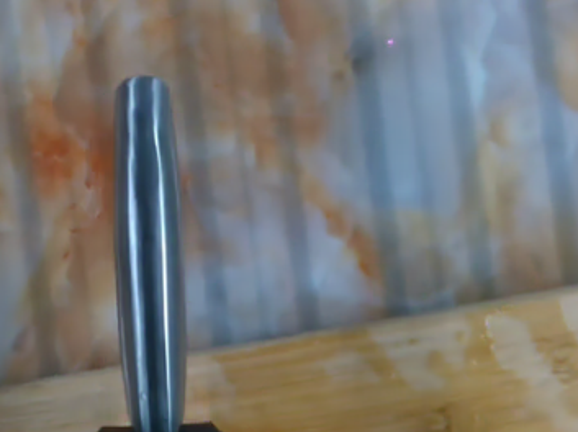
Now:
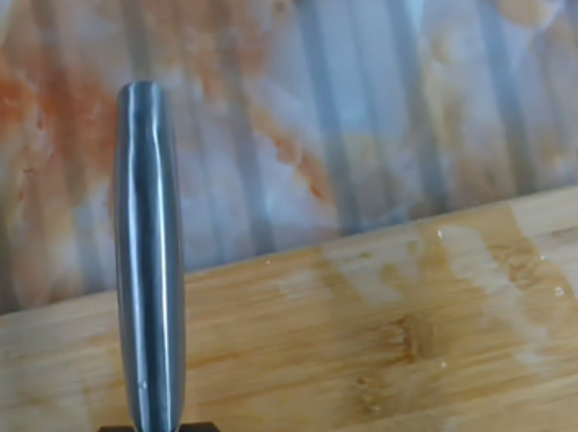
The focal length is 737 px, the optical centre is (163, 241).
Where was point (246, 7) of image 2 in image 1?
[305, 74]
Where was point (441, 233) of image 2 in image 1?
[488, 322]
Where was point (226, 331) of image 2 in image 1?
[270, 408]
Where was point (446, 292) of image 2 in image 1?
[489, 381]
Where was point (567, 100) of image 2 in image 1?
out of view
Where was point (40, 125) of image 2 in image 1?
[88, 183]
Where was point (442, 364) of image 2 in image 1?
out of view
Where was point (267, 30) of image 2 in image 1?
[325, 100]
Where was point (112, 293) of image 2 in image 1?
hidden
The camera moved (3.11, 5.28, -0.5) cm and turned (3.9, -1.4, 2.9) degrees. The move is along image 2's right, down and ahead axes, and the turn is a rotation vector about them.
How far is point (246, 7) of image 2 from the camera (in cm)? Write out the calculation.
In image 1: (305, 74)
Lens distortion: small
With the camera's turn undone = (305, 74) rotated by (-3.9, 1.4, -2.9) degrees = (314, 118)
Parallax in y = 118 − 7 = 111 px
Pixels from centre = 118 − 241 = -123 px
Depth = (focal length × move down − pixels from centre × move ahead) ÷ parallax = (737 × 5.28 − (-123) × (-0.5)) ÷ 111 = (3891.36 − 61.5) ÷ 111 = 3829.86 ÷ 111 = 34.5 cm
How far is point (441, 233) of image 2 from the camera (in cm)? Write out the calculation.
In image 1: (488, 322)
Lens distortion: small
With the camera's turn undone = (488, 322) rotated by (-3.9, 1.4, -2.9) degrees = (518, 357)
Parallax in y = 357 − 233 = 124 px
Pixels from centre = 357 − 241 = 116 px
Depth = (focal length × move down − pixels from centre × move ahead) ÷ parallax = (737 × 5.28 − 116 × (-0.5)) ÷ 124 = (3891.36 − (-58)) ÷ 124 = 3949.36 ÷ 124 = 31.8 cm
